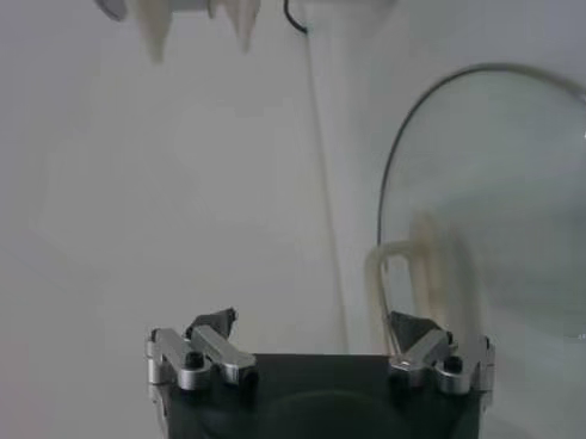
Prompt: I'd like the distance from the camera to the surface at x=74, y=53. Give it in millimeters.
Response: about 543 mm

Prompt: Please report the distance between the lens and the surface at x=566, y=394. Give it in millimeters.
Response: about 219 mm

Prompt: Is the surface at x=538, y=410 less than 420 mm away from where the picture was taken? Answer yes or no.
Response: yes

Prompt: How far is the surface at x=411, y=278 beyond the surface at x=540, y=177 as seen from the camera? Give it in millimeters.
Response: about 160 mm

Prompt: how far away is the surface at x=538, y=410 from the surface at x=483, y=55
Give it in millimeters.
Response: about 226 mm

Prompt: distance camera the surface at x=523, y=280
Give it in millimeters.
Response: about 240 mm

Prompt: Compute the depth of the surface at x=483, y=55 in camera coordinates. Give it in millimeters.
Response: about 251 mm

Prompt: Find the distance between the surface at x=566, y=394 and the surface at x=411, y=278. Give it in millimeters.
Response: about 171 mm

